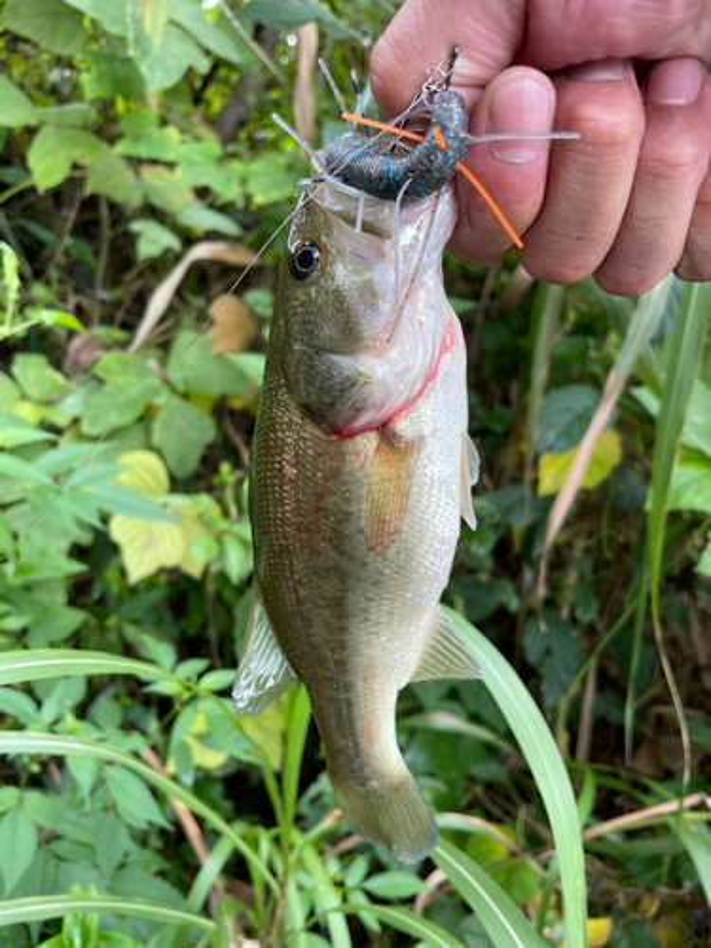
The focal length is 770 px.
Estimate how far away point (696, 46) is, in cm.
19.3
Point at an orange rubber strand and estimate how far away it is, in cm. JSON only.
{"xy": [459, 167], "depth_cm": 18.0}
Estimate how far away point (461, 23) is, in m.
0.193
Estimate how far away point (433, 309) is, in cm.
20.4
